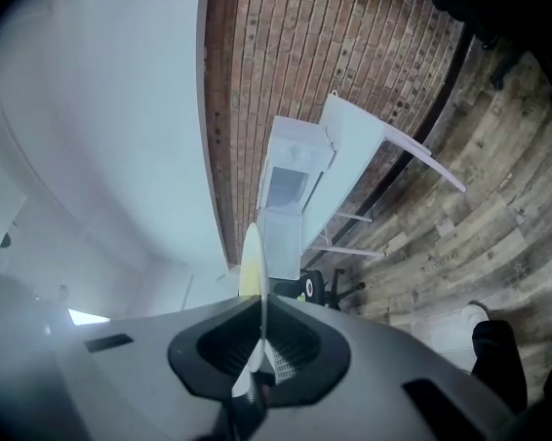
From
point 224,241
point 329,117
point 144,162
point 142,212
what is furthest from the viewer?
point 224,241

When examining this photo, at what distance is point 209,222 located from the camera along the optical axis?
147.1cm

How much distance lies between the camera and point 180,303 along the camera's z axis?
2.20 m

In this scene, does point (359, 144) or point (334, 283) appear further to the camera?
point (334, 283)

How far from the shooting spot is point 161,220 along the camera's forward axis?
4.875 feet

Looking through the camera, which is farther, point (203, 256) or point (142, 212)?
point (203, 256)

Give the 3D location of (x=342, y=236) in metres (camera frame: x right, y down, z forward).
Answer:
(0.791, 0.187, 1.661)

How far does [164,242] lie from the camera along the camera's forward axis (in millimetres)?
1990

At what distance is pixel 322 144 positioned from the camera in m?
0.52

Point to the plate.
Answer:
(252, 259)

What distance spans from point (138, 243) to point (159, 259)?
0.62m

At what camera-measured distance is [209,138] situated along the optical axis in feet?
2.93

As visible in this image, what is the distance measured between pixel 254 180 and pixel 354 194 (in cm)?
86.6

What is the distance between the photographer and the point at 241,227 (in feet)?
5.76

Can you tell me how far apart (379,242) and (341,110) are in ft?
3.45

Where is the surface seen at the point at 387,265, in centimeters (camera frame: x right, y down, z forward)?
(85.9, 33.9, 95.7)

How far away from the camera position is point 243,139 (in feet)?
2.96

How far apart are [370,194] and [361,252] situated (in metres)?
0.53
